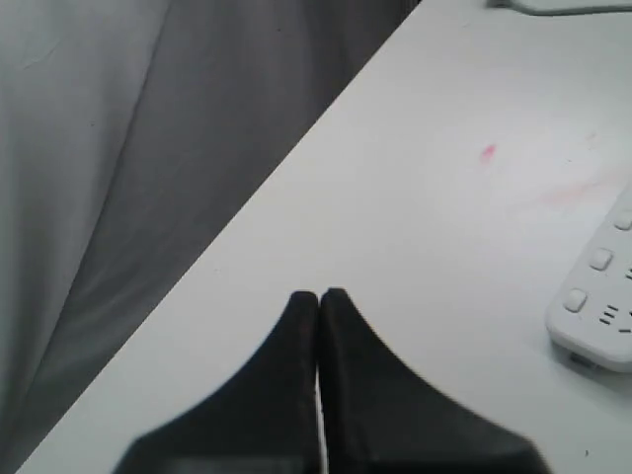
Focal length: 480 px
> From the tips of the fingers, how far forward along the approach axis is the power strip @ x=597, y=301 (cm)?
23.5cm
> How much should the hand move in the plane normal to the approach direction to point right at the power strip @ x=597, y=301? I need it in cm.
22.0cm to the right; 12.6cm down
